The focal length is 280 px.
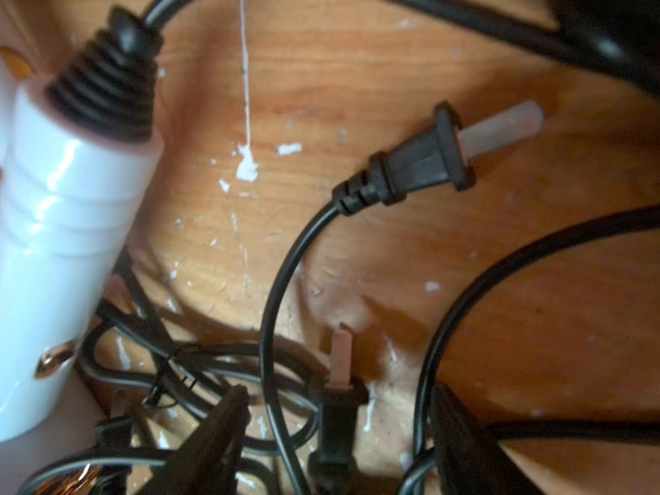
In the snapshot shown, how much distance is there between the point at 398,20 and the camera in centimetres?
8.2

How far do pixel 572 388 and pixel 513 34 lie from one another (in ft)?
0.309

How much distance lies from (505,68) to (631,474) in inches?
4.42

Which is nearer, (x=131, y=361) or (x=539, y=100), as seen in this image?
(x=539, y=100)

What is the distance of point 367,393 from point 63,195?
0.372 feet

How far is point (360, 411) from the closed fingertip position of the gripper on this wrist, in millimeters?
20

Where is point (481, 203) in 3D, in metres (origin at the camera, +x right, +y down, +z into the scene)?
(0.045, -0.012, 0.081)

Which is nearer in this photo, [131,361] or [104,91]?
[104,91]

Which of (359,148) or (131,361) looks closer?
(359,148)

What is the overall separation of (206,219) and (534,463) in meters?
0.148

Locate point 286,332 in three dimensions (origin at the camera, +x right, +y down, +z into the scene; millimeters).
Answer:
(-18, 33, 119)

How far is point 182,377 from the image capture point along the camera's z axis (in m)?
0.131

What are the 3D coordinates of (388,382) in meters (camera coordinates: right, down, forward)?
(0.022, 0.047, 0.103)

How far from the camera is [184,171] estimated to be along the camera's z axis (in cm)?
12.7

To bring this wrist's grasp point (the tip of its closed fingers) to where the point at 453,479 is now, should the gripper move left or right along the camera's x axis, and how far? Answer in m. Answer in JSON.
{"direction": "right", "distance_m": 0.033}

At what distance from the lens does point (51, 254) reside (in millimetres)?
92

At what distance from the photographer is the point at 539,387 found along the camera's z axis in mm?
83

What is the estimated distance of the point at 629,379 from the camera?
7.3 cm

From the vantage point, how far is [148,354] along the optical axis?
0.533 feet

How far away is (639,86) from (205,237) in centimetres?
14.9

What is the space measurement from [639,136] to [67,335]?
0.197 metres

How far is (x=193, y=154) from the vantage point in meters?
0.123

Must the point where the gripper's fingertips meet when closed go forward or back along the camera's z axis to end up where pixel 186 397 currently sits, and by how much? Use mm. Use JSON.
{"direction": "forward", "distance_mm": 19}

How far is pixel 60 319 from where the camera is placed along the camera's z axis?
0.356ft

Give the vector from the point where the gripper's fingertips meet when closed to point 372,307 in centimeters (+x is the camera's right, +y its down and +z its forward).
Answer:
(1.1, -2.9, 0.5)
